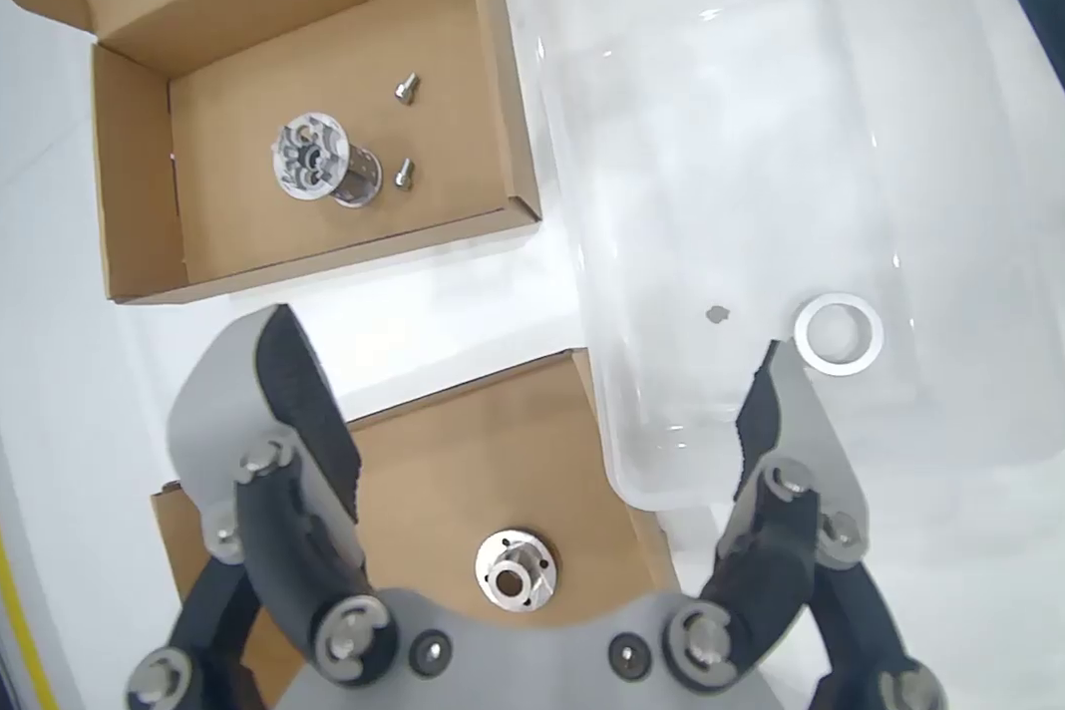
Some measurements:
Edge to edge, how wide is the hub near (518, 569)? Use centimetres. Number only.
5.4
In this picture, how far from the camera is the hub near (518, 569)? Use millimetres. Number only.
311
